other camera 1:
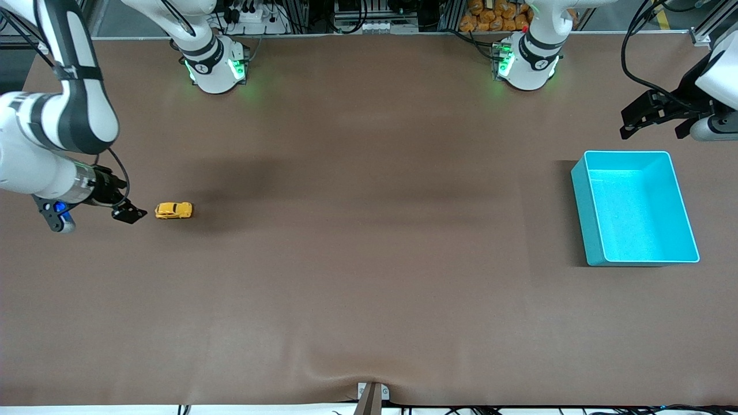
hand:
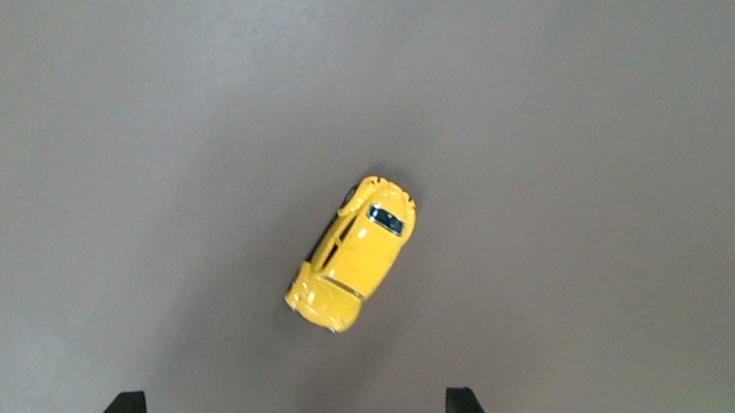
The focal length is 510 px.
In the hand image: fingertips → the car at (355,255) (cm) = 16
